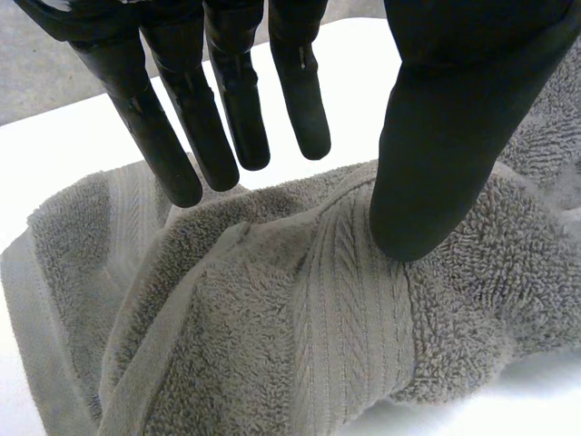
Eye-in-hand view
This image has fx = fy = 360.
Question: How far away does point column 359, row 98 sit from the point where this was shot?
Answer: 45.0 centimetres.

Question: What is the depth value of point column 32, row 116?
Answer: 58.3 centimetres.

Question: Compute the depth of point column 94, row 133 in camera coordinates.
Answer: 46.8 centimetres.

Question: From this vantage point, how far off is point column 113, row 121?
Answer: 49.7 centimetres.

